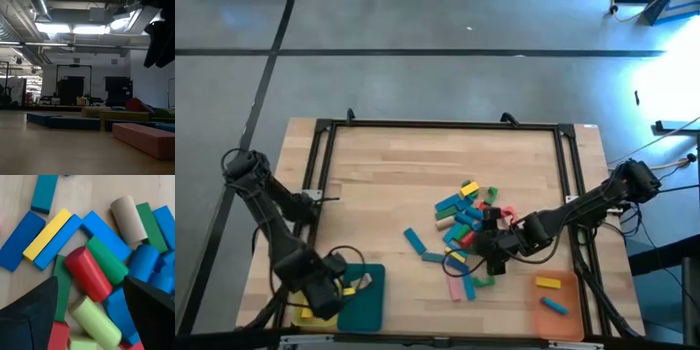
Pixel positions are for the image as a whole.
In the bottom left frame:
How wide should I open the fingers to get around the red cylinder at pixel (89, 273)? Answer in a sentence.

Measured across, the red cylinder at pixel (89, 273) comes to 0.029 m.

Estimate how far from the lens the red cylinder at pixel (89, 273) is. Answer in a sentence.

The red cylinder at pixel (89, 273) is at a depth of 0.177 m.

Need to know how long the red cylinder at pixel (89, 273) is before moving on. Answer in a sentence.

Taking its longest dimension, the red cylinder at pixel (89, 273) measures about 0.064 m.

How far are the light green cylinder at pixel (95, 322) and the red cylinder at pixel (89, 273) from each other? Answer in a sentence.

Going straight from the light green cylinder at pixel (95, 322) to the red cylinder at pixel (89, 273) covers 0.055 m.

